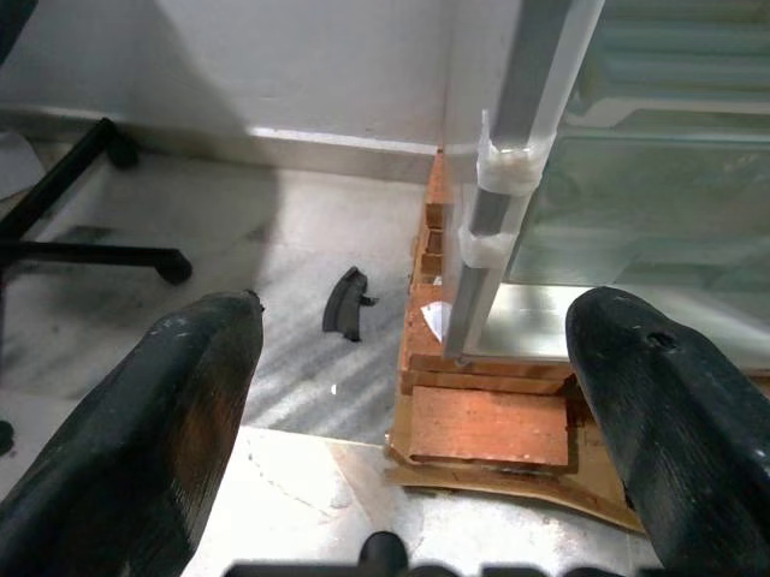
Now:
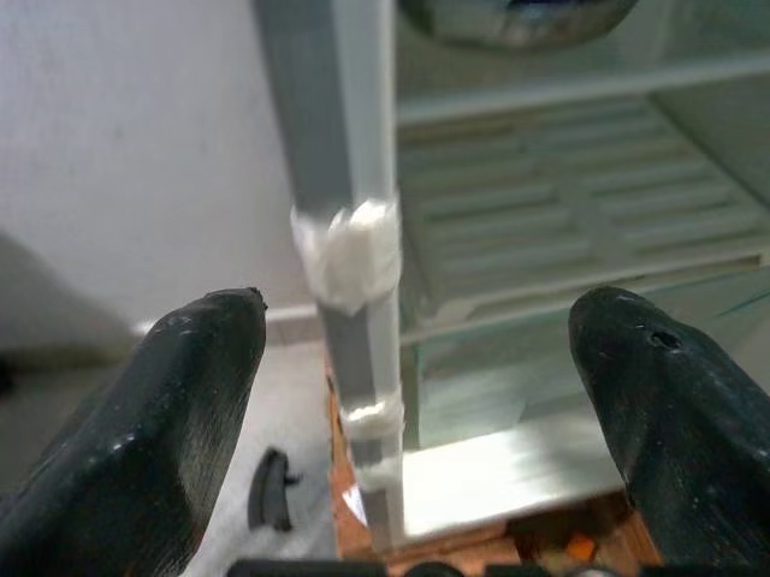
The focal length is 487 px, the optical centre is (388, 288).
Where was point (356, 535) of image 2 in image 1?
[427, 344]
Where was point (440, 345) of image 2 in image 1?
[576, 156]
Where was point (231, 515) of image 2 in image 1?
[309, 315]
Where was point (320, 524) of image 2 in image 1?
[386, 343]
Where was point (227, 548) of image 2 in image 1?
[300, 342]
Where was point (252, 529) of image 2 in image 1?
[324, 332]
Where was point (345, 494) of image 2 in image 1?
[424, 308]
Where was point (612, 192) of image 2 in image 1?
out of view
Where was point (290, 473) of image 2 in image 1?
[367, 294]
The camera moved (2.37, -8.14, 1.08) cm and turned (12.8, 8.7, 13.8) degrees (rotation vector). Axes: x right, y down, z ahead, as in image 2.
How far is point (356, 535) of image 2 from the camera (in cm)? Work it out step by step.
In image 1: (427, 344)
Lens distortion: small
Corrected for the turn = (427, 344) rotated by (-12.8, -8.7, -13.8) degrees = (380, 455)
Shift in y = 455 − 535 = -80 px
Pixels from centre = 455 − 288 = 167 px
Depth = (focal length × move down − pixels from centre × move ahead) / shift = (487 × (-8.14) − 167 × 1.08) / (-80) = (-3964.18 − 180.36) / (-80) = -4144.54 / (-80) = 51.8 cm
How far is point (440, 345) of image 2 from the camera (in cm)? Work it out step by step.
In image 1: (576, 156)
Lens distortion: small
Corrected for the turn = (576, 156) rotated by (-12.8, -8.7, -13.8) degrees = (469, 241)
Shift in y = 241 − 345 = -104 px
Pixels from centre = 241 − 288 = -47 px
Depth = (focal length × move down − pixels from centre × move ahead) / shift = (487 × (-8.14) − (-47) × 1.08) / (-104) = (-3964.18 − (-50.76)) / (-104) = -3913.42 / (-104) = 37.6 cm
